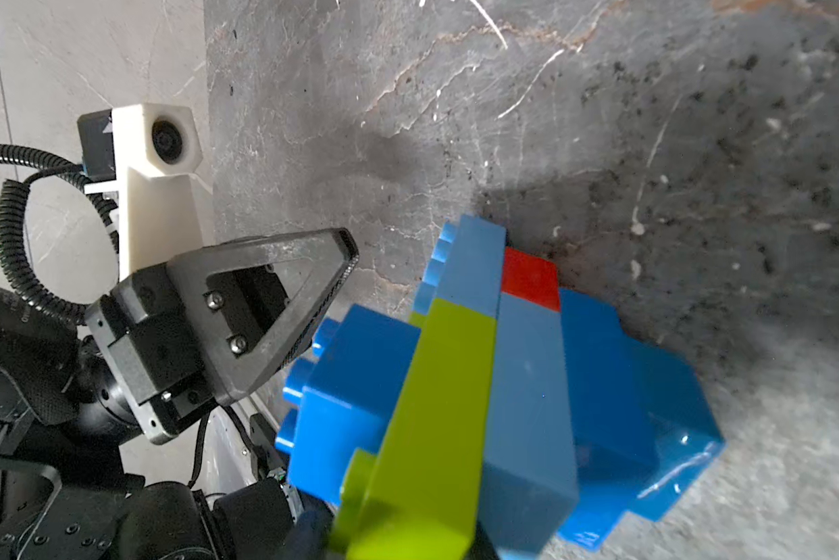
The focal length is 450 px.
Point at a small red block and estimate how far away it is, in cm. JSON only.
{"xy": [529, 280], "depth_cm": 14.5}
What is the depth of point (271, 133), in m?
0.358
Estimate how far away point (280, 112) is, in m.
0.338
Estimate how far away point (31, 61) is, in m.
0.447
